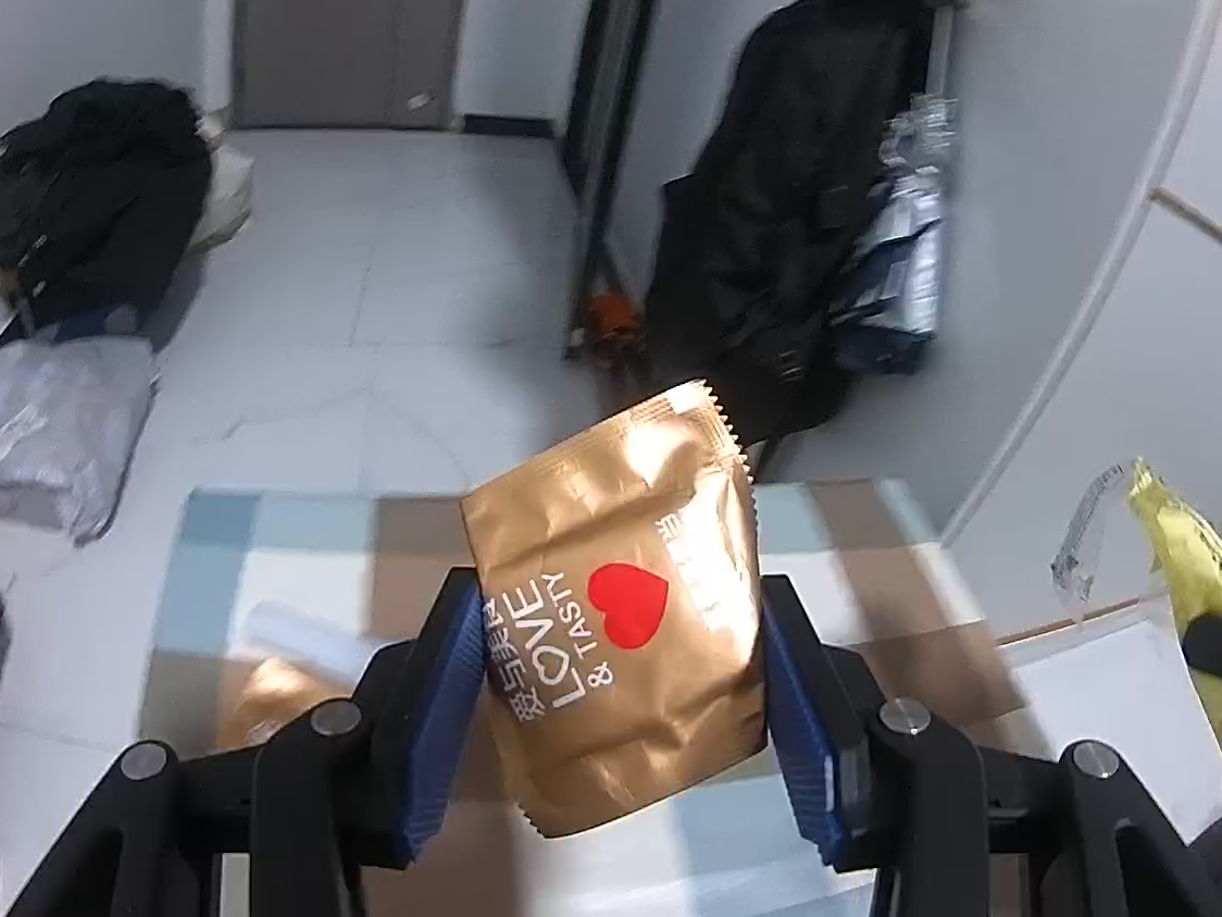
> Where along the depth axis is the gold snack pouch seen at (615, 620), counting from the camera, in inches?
Roughly 4.0 in.
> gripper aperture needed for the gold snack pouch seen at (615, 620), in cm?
Approximately 4.5 cm.
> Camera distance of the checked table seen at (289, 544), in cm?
Approximately 29.6 cm.
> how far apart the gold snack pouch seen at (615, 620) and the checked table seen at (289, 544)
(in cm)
It comes to 25.1 cm.
